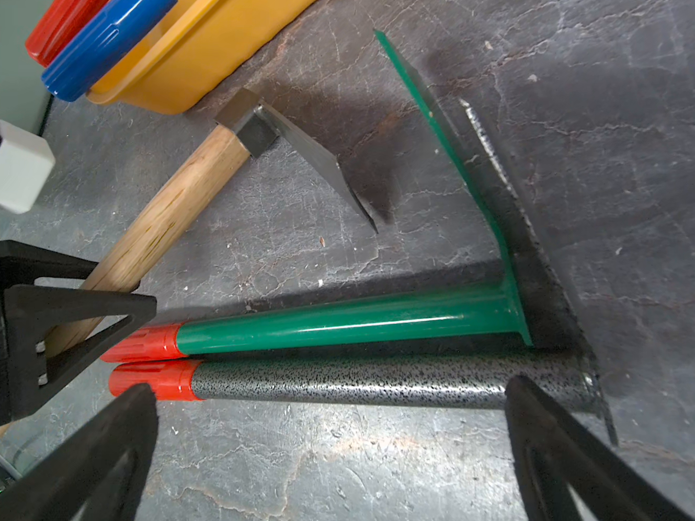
- If the photo were rotated 180 degrees, which side of the small hoe at (180, 201) would the grey hoe at (376, 377) be on, left or right?
(A) left
(B) right
- A
- If you pan a magnifier downward starting at the photo's top edge, which of the green hoe at (339, 322) or the small hoe at (180, 201) does it pass over first?
(A) the green hoe
(B) the small hoe
- B
